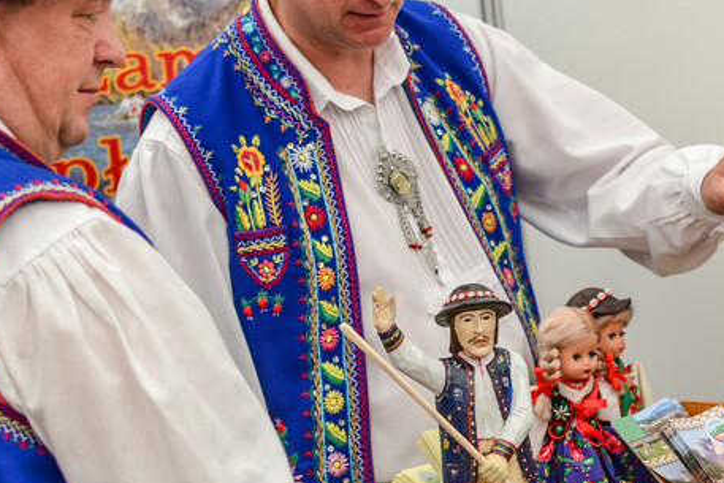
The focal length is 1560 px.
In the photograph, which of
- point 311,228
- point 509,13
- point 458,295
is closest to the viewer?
point 458,295

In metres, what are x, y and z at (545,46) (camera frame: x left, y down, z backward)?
(-0.51, -0.54, -4.31)

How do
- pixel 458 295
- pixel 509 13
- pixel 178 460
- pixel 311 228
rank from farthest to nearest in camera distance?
pixel 509 13, pixel 311 228, pixel 458 295, pixel 178 460

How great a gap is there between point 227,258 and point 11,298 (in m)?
0.98

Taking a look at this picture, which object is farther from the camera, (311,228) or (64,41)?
(311,228)

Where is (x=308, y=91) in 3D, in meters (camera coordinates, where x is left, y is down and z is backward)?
(0.09, -0.25, -2.56)

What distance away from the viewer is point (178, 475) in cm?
151

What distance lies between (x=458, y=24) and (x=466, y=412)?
95 centimetres

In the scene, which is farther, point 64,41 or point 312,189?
point 312,189

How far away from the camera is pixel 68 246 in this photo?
1.52 m

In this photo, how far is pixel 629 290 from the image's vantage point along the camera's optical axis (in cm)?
432

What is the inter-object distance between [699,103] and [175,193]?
2088 mm

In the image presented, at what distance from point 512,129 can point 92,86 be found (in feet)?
3.89

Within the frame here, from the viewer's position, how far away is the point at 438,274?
2.48 meters

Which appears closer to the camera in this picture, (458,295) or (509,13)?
(458,295)

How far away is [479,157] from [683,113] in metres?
1.72

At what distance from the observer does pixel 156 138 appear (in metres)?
2.54

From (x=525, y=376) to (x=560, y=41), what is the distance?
2.35 meters

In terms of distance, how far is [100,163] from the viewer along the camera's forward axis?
3927mm

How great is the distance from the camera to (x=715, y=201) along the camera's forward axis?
247 centimetres

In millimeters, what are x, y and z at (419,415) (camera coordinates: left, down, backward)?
(-88, 267, -2388)

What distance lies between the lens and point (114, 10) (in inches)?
152

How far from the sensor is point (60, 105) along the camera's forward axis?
1.72 m
